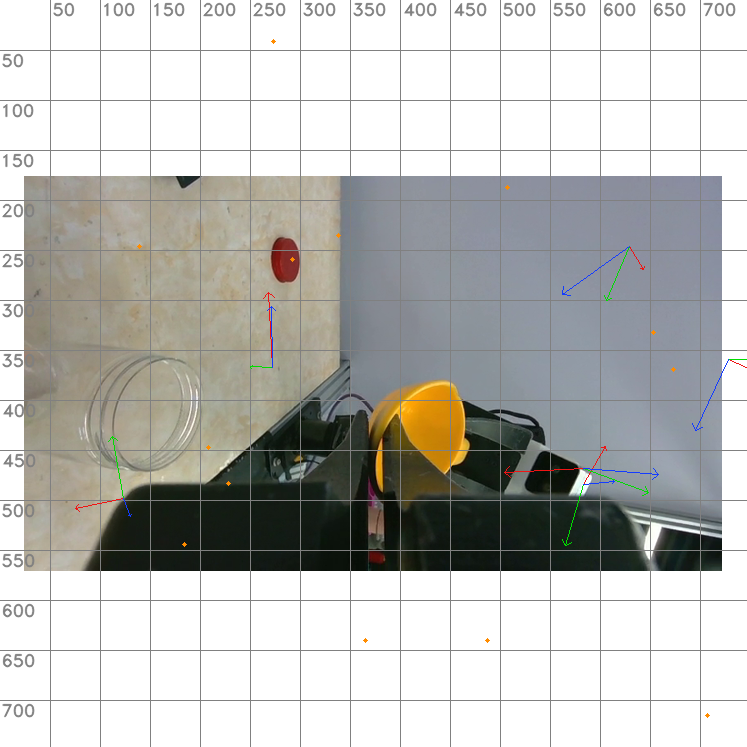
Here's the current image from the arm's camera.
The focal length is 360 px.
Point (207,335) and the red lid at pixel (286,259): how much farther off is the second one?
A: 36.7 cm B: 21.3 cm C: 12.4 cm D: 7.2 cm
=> C
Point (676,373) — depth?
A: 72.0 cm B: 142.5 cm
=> A
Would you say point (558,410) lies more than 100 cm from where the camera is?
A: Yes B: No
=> B
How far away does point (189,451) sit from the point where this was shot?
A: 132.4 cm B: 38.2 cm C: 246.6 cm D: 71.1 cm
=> B
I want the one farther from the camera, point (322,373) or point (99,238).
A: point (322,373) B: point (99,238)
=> A
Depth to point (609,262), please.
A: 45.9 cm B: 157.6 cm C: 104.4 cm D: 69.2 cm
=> D
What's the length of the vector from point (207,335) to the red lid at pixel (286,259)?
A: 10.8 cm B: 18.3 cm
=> B
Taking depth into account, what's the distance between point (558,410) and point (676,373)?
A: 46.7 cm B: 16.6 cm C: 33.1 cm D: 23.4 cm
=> D
